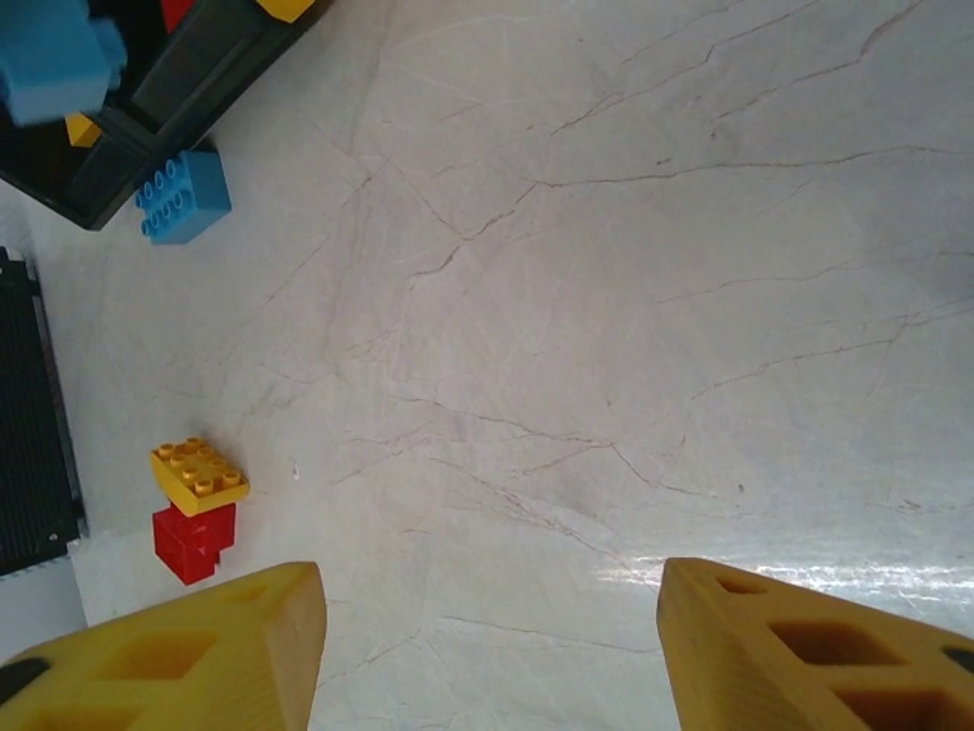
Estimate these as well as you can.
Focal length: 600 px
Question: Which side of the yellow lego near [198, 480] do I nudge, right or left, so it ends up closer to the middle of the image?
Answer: Left.

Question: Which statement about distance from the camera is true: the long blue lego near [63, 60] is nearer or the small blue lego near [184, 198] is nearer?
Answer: The long blue lego is nearer.

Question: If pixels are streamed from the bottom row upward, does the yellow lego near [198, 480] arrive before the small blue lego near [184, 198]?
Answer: Yes.

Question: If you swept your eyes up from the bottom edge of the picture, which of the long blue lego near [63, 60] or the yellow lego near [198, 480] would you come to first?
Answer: The yellow lego.

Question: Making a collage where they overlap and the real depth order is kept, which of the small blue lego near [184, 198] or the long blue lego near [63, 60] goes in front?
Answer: The long blue lego.

